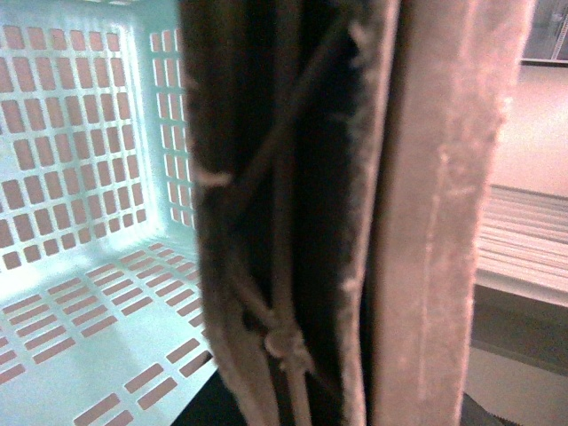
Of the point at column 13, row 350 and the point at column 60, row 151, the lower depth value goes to the point at column 13, row 350.
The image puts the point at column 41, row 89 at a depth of 25.9 centimeters.
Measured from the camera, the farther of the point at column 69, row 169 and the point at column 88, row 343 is the point at column 69, row 169.
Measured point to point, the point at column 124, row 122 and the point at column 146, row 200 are 7.6 centimeters apart.
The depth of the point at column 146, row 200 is 34.5 centimeters.
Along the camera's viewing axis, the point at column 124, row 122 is 31.0 centimeters out.
